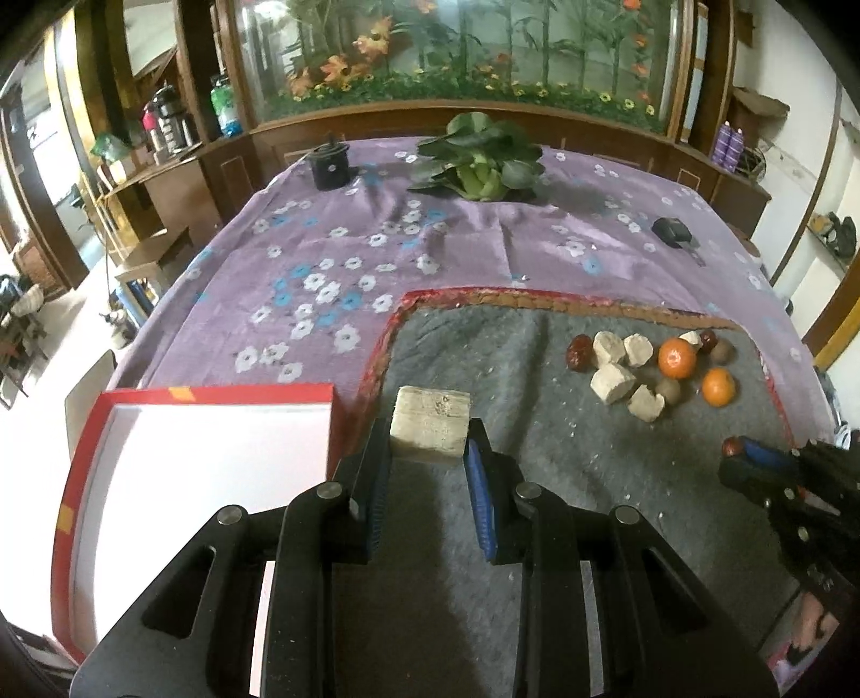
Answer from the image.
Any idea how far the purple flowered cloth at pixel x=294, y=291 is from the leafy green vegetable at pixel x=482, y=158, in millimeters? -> 264 millimeters or so.
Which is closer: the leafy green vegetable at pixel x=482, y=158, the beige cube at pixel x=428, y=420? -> The beige cube, I think.
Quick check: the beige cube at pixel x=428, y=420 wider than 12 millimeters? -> yes
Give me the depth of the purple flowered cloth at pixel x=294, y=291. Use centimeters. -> Somewhere near 30.1 centimeters.
